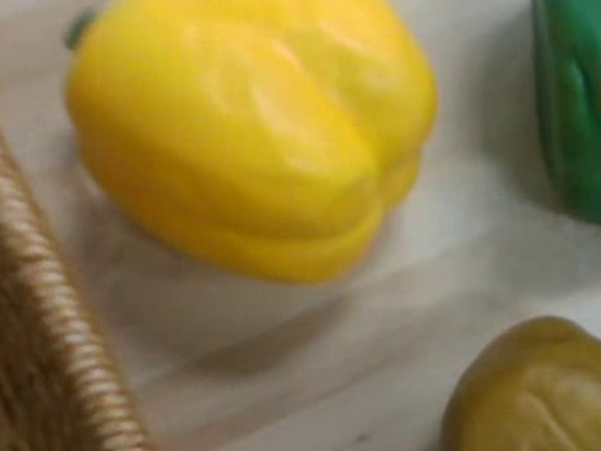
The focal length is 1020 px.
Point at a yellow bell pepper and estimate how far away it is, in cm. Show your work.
Position in the image: (252, 100)
Edge pixels: (112, 4), (398, 202)
Size in pixels = sqrt((398 - 112)^2 + (202 - 4)^2) = 348 px
Real size: about 7.7 cm
Distance = focal length * real size / size in pixels = 1020 * 7.7 / 348 = 22.6 cm
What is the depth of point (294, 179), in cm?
21.6
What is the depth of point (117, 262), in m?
0.277
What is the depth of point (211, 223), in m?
0.229
